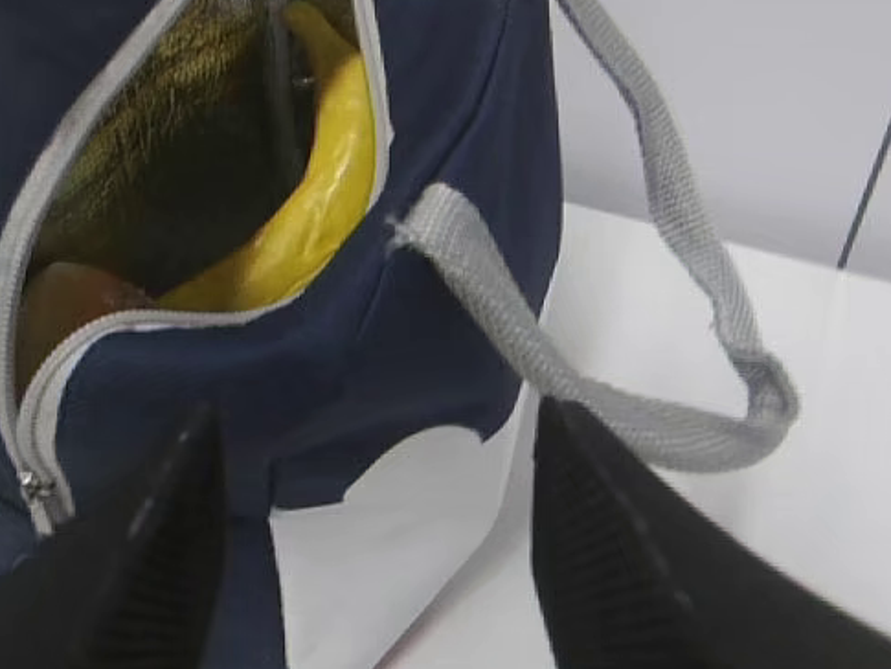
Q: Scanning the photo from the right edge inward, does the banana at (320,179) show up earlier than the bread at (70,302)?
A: Yes.
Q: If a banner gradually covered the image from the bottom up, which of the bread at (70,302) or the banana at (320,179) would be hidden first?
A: The bread.
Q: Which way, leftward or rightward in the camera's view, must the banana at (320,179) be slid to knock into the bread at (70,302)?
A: Leftward.
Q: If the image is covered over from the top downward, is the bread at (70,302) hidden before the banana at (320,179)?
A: No.
